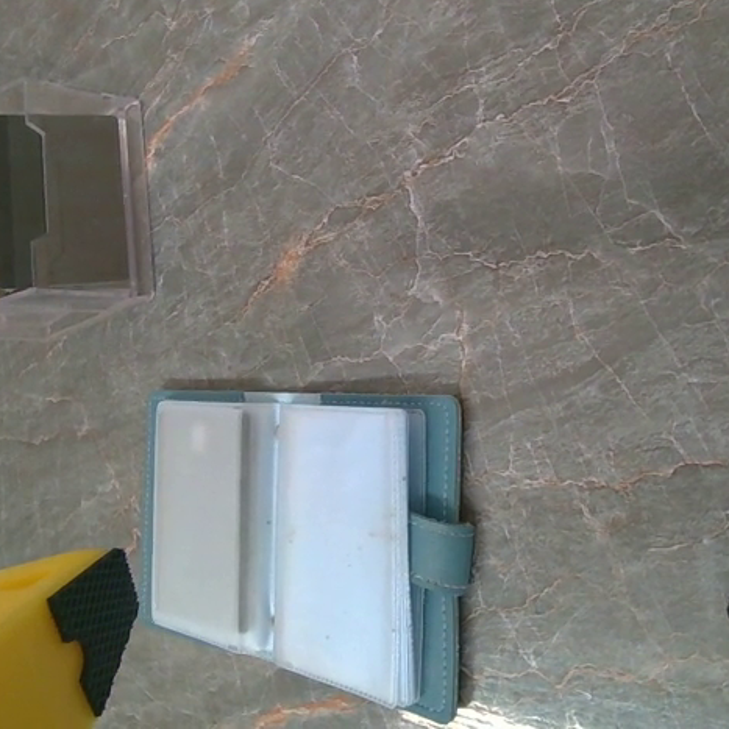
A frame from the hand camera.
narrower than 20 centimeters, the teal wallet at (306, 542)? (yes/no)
Yes

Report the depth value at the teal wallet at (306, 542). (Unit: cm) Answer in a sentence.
I'd say 21.7 centimeters.

